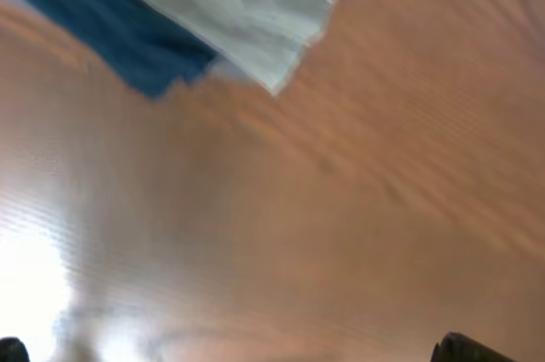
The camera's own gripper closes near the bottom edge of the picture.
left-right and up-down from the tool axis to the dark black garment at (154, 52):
5.9 cm to the left / 3.4 cm up
